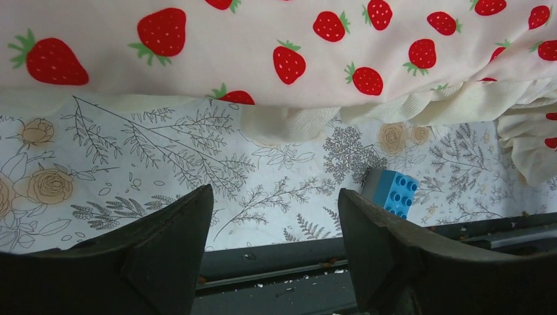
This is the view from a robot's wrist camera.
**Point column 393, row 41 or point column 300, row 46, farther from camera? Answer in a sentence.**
Between point column 393, row 41 and point column 300, row 46, the greater distance from the camera belongs to point column 393, row 41.

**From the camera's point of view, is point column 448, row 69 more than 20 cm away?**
No

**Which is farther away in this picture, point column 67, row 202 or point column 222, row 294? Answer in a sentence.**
Of point column 67, row 202 and point column 222, row 294, the camera is farther from point column 222, row 294.

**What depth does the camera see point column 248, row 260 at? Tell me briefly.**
The depth of point column 248, row 260 is 26.9 cm.

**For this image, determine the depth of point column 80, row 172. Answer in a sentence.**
In this image, the depth of point column 80, row 172 is roughly 20.9 cm.

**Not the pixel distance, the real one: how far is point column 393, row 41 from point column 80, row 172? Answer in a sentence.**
In the real scene, point column 393, row 41 and point column 80, row 172 are separated by 22.8 cm, point to point.

